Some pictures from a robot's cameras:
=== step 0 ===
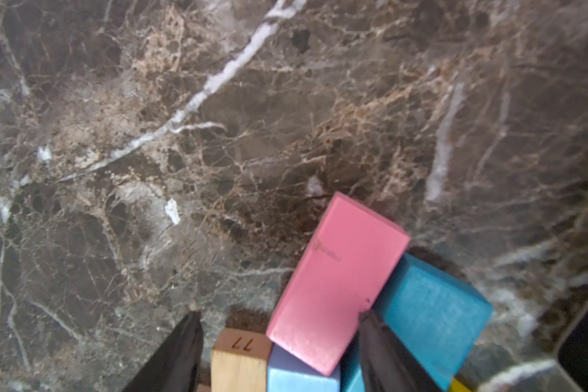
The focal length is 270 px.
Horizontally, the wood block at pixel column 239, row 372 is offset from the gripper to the left.
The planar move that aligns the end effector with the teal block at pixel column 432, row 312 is 53 millimeters to the right and 6 millimeters up.
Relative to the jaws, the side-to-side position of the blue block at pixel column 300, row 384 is 8 millimeters to the right.
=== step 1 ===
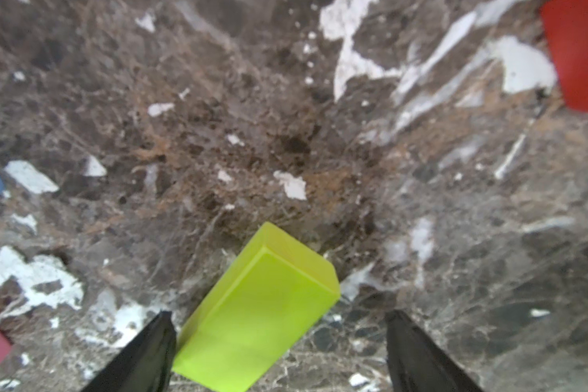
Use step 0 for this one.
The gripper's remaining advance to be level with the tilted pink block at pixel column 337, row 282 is 10 millimeters.
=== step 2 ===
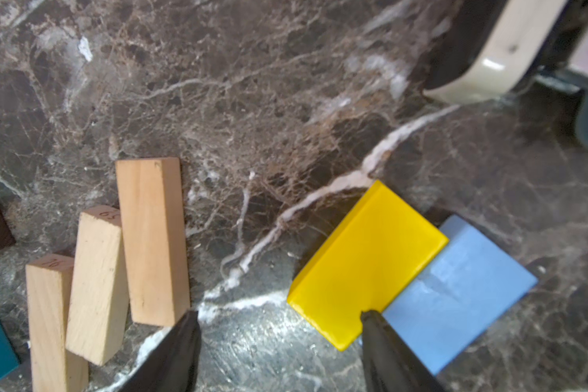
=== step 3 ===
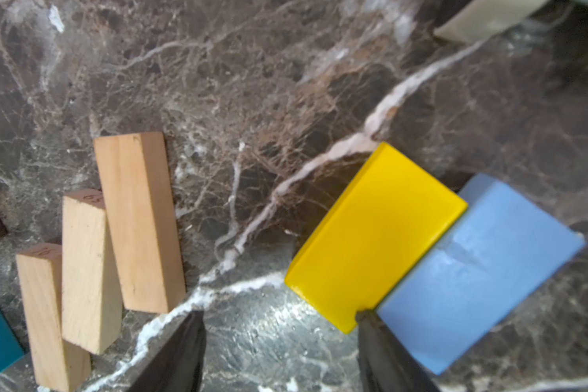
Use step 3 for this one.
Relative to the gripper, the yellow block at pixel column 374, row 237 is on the right.
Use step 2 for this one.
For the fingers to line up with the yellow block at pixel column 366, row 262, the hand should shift 32 millimeters to the right.
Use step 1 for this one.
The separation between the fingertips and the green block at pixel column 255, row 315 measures 17 millimeters.
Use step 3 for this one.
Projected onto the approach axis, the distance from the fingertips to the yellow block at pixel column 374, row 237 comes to 8 millimeters.
